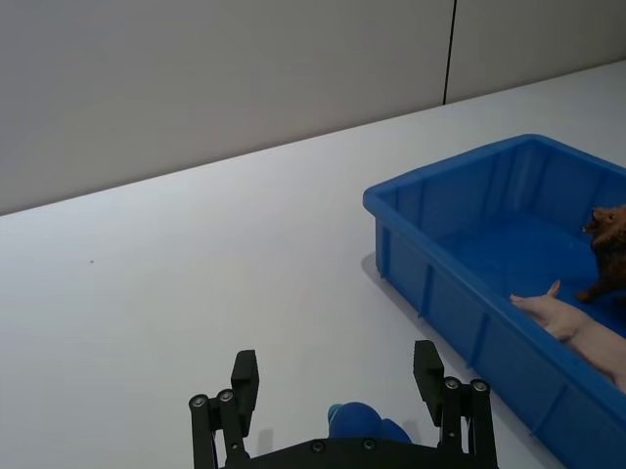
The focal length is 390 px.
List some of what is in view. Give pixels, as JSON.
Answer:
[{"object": "box", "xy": [439, 234]}]

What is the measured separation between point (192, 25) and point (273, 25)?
0.088m

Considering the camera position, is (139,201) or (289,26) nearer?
(139,201)

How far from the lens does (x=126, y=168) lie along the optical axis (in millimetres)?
431

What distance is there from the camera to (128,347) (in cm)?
25.4

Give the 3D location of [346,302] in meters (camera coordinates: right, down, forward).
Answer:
(0.023, 0.053, 0.279)

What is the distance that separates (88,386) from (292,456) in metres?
0.178

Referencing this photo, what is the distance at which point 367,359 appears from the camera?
0.792 ft

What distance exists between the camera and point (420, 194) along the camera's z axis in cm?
27.9

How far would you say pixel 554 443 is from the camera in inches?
7.35

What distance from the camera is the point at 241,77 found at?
1.434 ft

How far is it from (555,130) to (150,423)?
1.743ft

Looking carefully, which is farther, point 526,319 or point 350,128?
point 350,128

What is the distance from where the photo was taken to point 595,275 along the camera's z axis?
0.276 m

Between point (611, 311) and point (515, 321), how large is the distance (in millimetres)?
132

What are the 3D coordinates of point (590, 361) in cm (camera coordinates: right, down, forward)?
(14.6, 7.0, 20.2)

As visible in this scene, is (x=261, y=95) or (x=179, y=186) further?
(x=261, y=95)

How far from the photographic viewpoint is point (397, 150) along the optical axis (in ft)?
1.499
